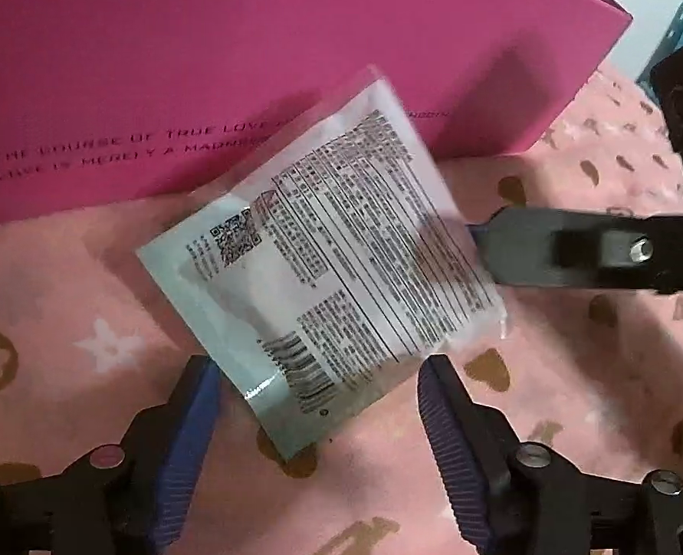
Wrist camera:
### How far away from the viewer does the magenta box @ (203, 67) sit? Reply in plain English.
4.5 inches, roughly.

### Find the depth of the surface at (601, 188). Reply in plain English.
I'd estimate 10.2 inches.

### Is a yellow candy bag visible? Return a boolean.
false

